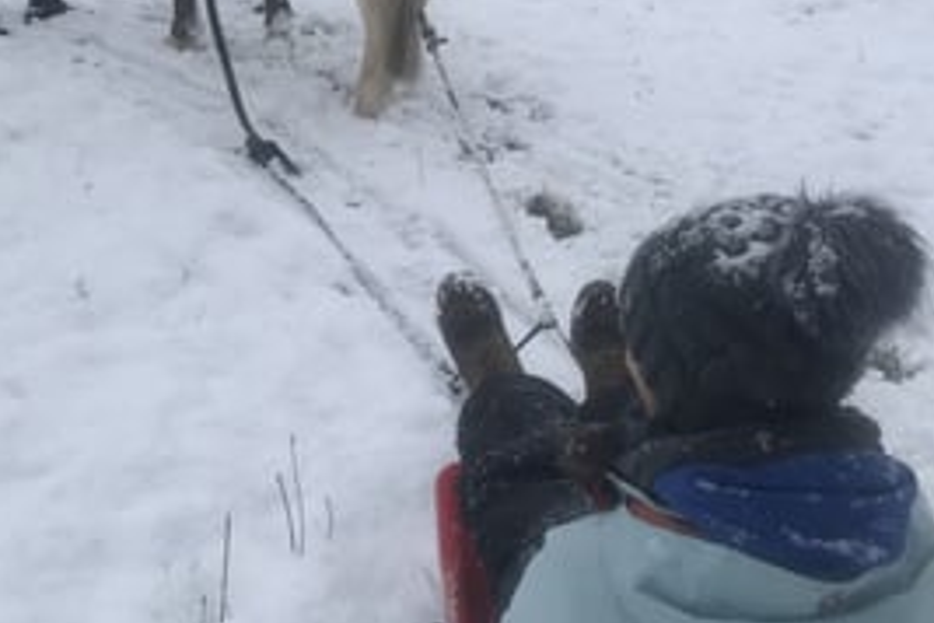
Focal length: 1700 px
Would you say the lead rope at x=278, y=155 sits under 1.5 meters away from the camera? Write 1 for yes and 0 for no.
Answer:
0
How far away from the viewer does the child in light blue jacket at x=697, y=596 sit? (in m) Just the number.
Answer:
1.47
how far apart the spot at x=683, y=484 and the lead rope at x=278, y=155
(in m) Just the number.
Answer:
1.79
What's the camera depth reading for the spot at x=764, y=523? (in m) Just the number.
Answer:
1.47
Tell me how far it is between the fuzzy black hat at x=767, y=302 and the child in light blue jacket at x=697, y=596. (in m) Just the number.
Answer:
0.26
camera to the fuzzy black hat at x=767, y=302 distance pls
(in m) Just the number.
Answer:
1.51
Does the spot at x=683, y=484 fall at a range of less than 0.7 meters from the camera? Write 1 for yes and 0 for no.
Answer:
0
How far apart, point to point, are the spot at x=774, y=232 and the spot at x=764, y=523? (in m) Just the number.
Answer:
0.25
